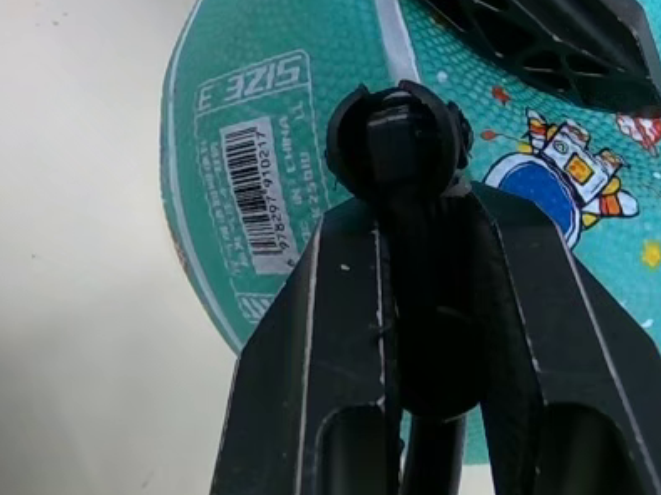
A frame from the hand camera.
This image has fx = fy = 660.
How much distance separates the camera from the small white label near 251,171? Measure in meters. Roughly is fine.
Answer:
approximately 0.12 meters
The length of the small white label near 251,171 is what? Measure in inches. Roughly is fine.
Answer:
approximately 1 inch
